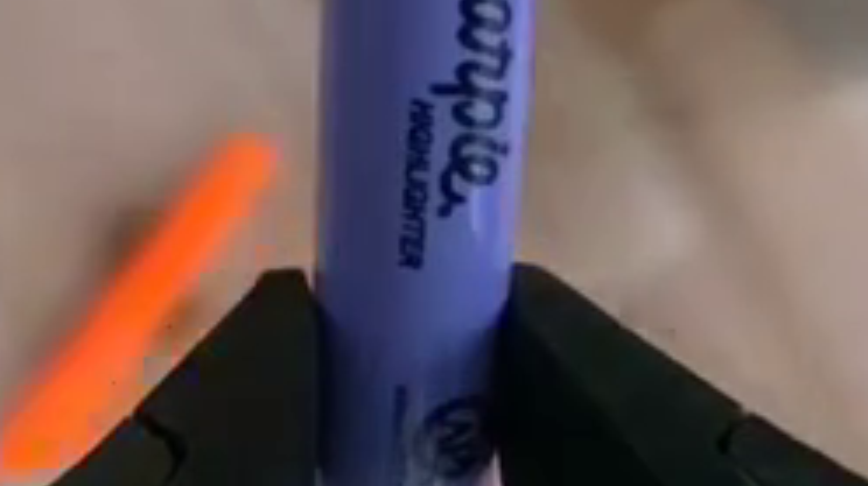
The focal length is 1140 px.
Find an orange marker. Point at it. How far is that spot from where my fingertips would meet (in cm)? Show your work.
Where the fingertips would meet: pixel (410, 312), depth ~ 10.9 cm
Orange marker: pixel (78, 400), depth ~ 23.7 cm
Ahead = object depth - fingertip depth = 23.7 - 10.9 = 12.8 cm
Right of the fingertips ~ -5.7 cm
Down from the fingertips ~ 4.0 cm
Total distance = sqrt(ahead**2 + right**2 + down**2) = sqrt(12.8**2 + (-5.7)**2 + 4.0**2) = 14.6 cm
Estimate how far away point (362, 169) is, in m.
0.089
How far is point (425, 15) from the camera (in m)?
0.085
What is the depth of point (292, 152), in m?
0.249
